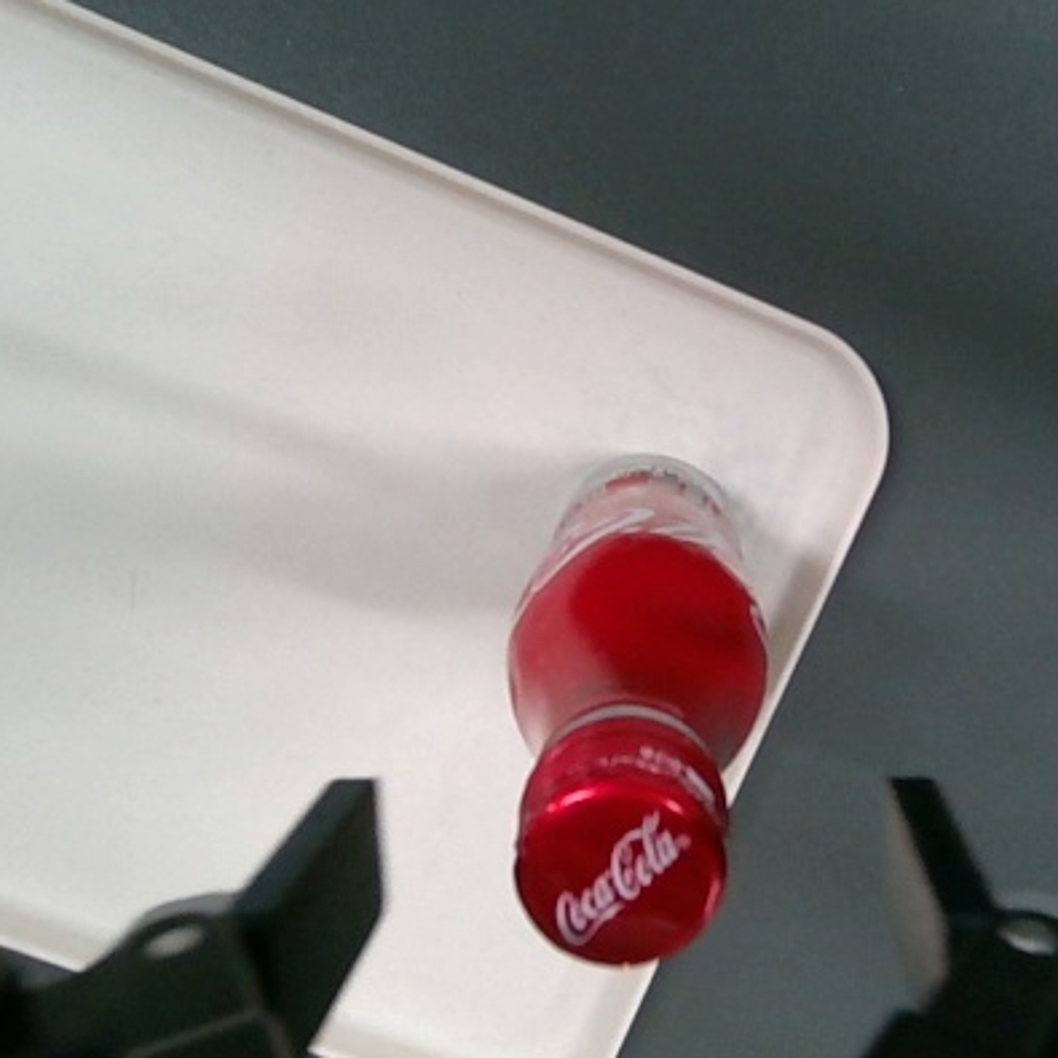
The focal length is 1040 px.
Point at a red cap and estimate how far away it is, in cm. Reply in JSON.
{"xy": [622, 820], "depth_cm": 12.9}
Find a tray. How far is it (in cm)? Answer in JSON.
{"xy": [218, 403], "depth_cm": 30.0}
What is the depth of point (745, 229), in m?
0.301
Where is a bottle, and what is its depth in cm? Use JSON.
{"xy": [638, 644], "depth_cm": 17.4}
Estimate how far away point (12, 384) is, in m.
0.296
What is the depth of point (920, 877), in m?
0.114
